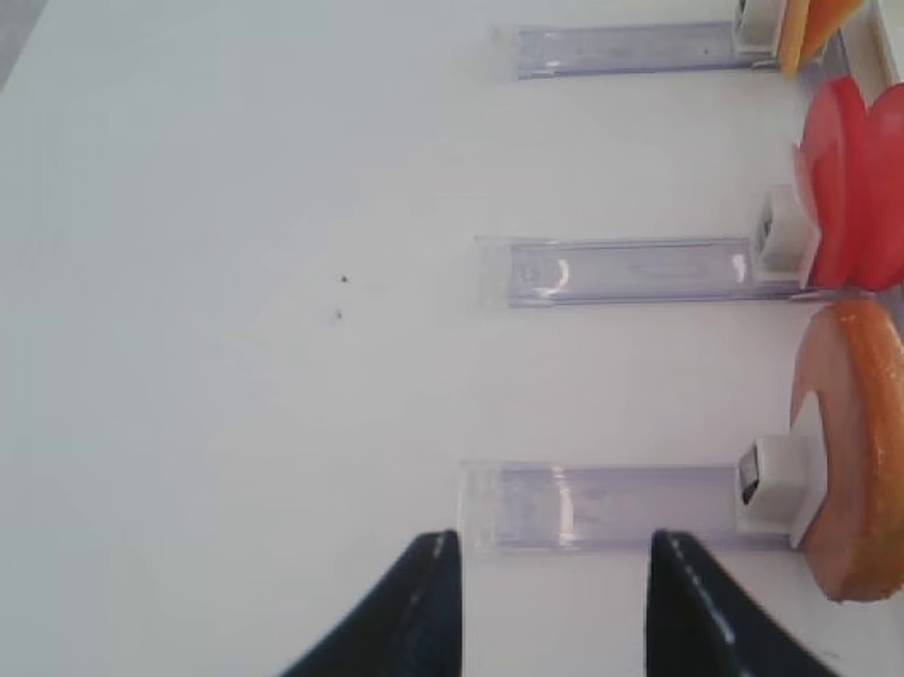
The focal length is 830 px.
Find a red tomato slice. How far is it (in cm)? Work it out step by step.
Position in the image: (836, 132)
Opposite edges: (830, 286), (835, 81)
Apparent size = √((835 − 830)² + (286 − 81)²) = 205 px
Physical size ≈ 7.7 cm
Depth = focal length × physical size / apparent size = 830 × 7.7 / 205 = 31.2 cm
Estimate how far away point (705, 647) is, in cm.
8.6
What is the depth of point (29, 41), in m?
0.487
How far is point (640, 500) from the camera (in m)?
0.323
